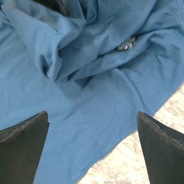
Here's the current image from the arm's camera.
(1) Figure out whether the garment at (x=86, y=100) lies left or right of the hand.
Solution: left
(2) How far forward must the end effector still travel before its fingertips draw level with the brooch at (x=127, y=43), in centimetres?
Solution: 18 cm
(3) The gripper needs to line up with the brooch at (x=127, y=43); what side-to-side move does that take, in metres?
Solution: right 0.06 m
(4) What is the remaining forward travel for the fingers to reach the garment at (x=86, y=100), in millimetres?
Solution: 115 mm
